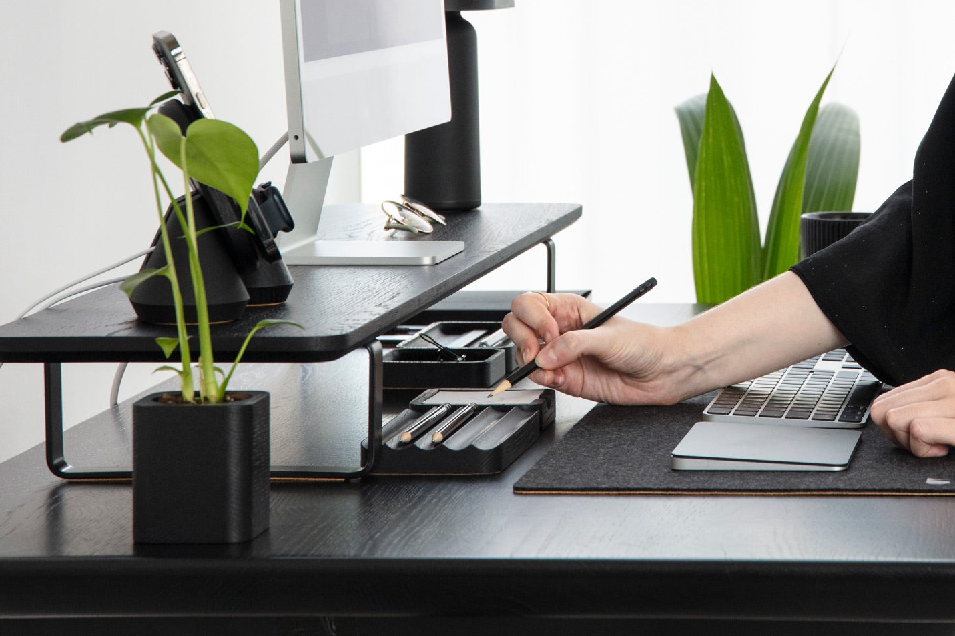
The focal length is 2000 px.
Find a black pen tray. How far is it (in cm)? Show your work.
Position in the image: (468, 440)
Endpoints: (376, 457), (554, 413)
Apparent size = √((554 − 376)² + (457 − 413)²) = 183 px
Actual size ≈ 15.8 cm
Depth = focal length × actual size / apparent size = 2000 × 15.8 / 183 = 172.7 cm
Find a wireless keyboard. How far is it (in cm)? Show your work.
Position in the image: (801, 395)
Endpoints: (702, 411), (881, 386)
Apparent size = √((881 − 702)² + (411 − 386)²) = 181 px
Actual size ≈ 17.1 cm
Depth = focal length × actual size / apparent size = 2000 × 17.1 / 181 = 189.0 cm
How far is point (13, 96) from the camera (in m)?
2.159
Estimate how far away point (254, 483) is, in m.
1.505
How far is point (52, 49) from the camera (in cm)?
225.6
